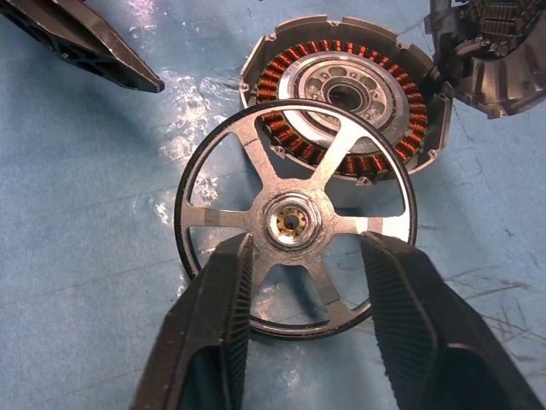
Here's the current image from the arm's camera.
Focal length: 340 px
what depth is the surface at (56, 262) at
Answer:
0.132m
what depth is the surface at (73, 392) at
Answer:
0.115m
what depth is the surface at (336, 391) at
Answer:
0.127m
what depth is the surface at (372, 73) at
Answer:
0.158m
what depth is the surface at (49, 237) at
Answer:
0.135m
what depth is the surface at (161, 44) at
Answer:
0.188m
